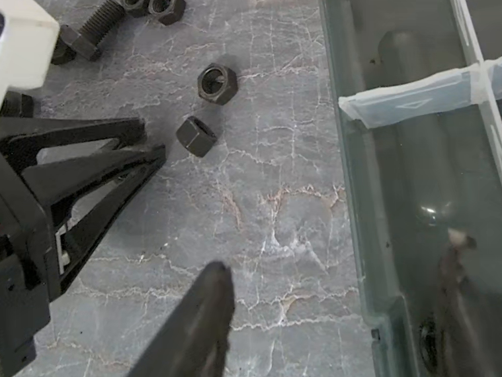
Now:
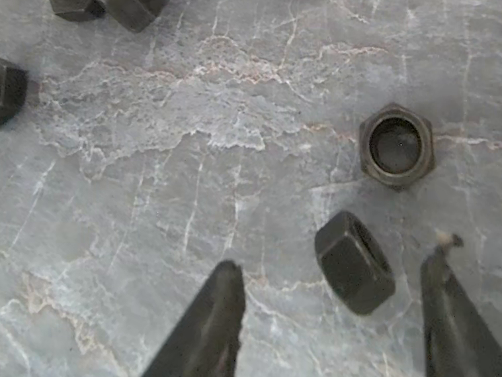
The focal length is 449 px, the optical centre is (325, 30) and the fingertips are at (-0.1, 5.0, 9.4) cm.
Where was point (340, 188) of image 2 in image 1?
[195, 112]
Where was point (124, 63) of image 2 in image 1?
[86, 80]
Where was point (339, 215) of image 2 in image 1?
[188, 119]
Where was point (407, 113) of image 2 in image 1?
[218, 66]
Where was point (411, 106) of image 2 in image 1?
[223, 64]
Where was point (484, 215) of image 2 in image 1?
[259, 106]
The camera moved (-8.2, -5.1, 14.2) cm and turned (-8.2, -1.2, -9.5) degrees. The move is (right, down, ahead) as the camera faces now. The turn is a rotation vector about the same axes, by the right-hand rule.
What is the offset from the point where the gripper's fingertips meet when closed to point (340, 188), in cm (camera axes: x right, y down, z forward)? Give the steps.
In image 1: (195, 112)
Lens distortion: small
With the camera's turn undone = (195, 112) rotated by (8.2, 1.2, 9.5) degrees = (200, 26)
Shift in y = 26 - 188 = -162 px
Pixels from centre = 26 - 30 = -4 px
Depth = (focal length · move down - pixels from centre · move ahead) / shift = (449 · (-5.1) - (-4) · 14.2) / (-162) = (-2289.9 - (-56.8)) / (-162) = -2233.1 / (-162) = 13.8 cm
Right of the camera ≈ 0.4 cm
Down from the camera ≈ 4.5 cm
From the fingertips = (right, down, depth) - fingertips = (0.4, 4.5, 13.8) - (-0.1, 5.0, 9.4) = (0.5, -0.5, 4.4) cm
Would the fingertips close on that exact spot? no
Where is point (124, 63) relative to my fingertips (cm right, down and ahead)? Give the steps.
In image 1: (86, 80)
Lens distortion: small
With the camera's turn undone = (86, 80) rotated by (8.2, 1.2, 9.5) degrees = (98, -23)
Shift in y = -23 - 63 = -86 px
Pixels from centre = -23 - 30 = -53 px
Depth = (focal length · move down - pixels from centre · move ahead) / shift = (449 · (-5.1) - (-53) · 14.2) / (-86) = (-2289.9 - (-752.6)) / (-86) = -1537.3 / (-86) = 17.9 cm
Right of the camera = (x - centre x) · depth / focal length = (124 - 325) · 17.9 / 449 = -8.0 cm
Down from the camera = (y - centre y) · depth / focal length = (63 - 30) · 17.9 / 449 = 1.3 cm
From the fingertips = (right, down, depth) - fingertips = (-8.0, 1.3, 17.9) - (-0.1, 5.0, 9.4) = (-7.9, -3.7, 8.5) cm
Would the fingertips close on that exact spot? no
